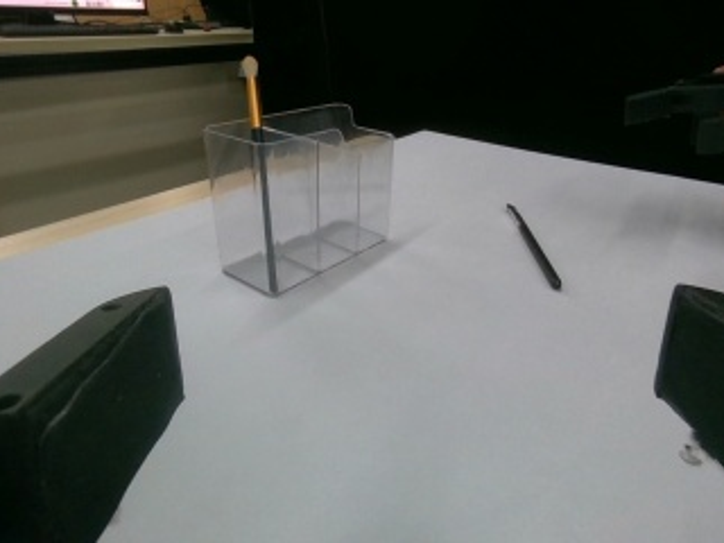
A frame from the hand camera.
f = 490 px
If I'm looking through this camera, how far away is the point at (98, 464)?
Around 65 mm
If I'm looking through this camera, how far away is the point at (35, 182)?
Around 1374 mm
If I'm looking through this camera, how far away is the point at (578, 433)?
Around 226 mm
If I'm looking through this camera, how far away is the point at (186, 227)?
Around 413 mm
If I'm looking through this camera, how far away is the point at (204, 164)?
Around 1829 mm
